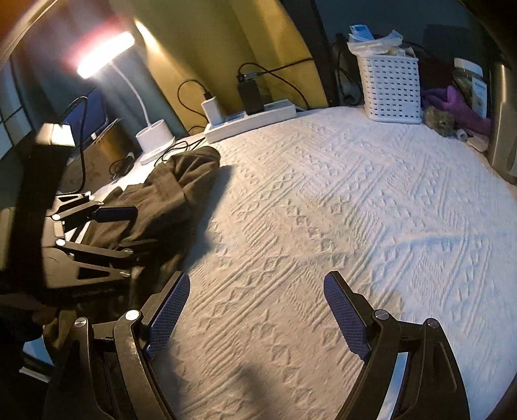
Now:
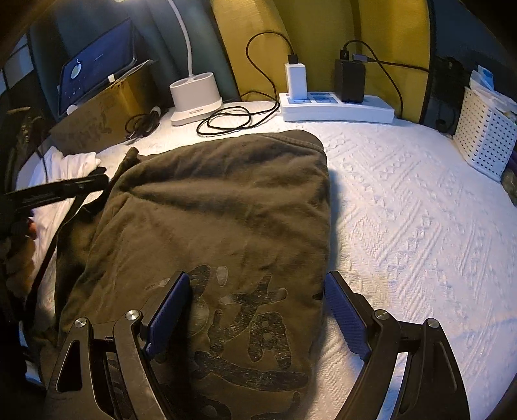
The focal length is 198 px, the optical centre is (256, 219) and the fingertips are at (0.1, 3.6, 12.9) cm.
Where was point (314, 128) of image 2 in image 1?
[226, 142]
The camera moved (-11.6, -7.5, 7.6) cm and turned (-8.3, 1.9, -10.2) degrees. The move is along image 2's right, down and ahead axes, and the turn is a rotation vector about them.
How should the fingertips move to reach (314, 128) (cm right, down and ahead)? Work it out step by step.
Match in image 1: (226, 142)
Lens distortion: too large to triangulate
Depth by eye ≈ 24.5 cm
Right of the camera ≈ 8.0 cm
Down from the camera ≈ -12.6 cm
From the fingertips = (right, down, depth) - fingertips = (8.0, -12.6, 24.5) - (0.1, 3.6, 12.9) = (7.9, -16.2, 11.6) cm
Between the fingers? no
